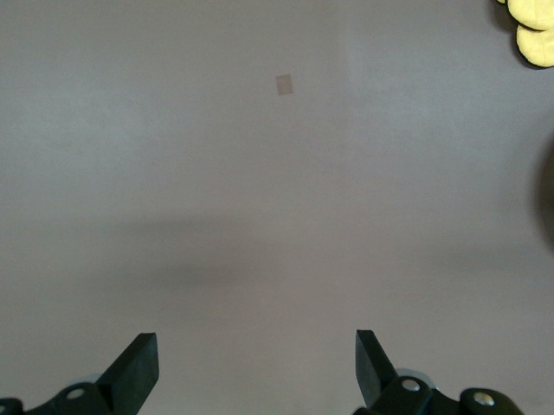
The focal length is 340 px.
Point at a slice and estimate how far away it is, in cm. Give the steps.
Location: (535, 45)
Edge pixels: (535, 31), (535, 64)
Apparent size = 64 - 31 = 33 px
True size ~ 4.5 cm
Depth = focal length * true size / apparent size = 340 * 4.5 / 33 = 46.4 cm
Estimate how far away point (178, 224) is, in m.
0.573
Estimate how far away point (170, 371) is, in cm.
62.2
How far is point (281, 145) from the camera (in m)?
0.541
